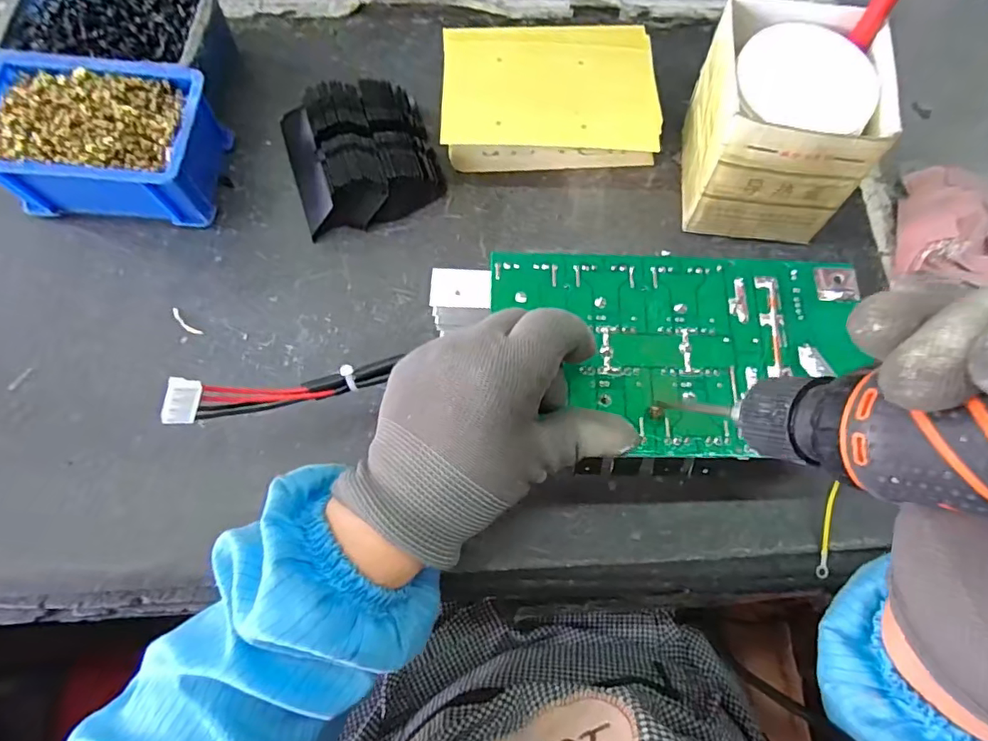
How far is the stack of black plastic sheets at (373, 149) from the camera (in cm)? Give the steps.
Edges: (324, 81), (367, 230)
True span ≈ 12.3 cm
Span in pixels = √((367 − 324)² + (230 − 81)²) = 155 px
Focal length ≈ 530 px
Distance = focal length × true span ÷ span in pixels = 530 × 12.3 ÷ 155 = 42.1 cm
